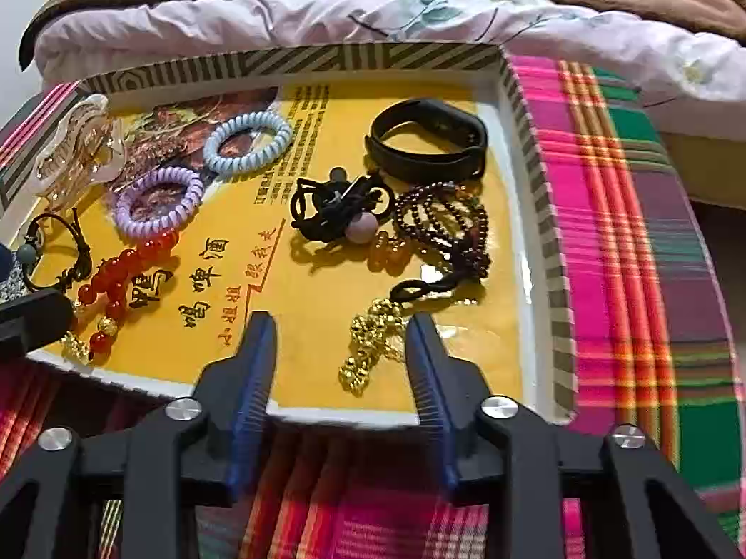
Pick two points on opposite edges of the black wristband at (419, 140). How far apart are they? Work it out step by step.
Real size ~ 6.3 cm
Opposite edges: (365, 140), (487, 140)
Size in pixels = 487 - 365 = 122 px
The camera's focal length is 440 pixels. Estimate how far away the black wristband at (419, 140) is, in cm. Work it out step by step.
Depth = focal length * real size / size in pixels = 440 * 6.3 / 122 = 22.7 cm
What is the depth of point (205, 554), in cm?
11.9
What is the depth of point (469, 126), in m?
0.224
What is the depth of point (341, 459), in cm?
14.1
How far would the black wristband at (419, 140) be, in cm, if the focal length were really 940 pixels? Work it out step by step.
Depth = focal length * real size / size in pixels = 940 * 6.3 / 122 = 48.5 cm
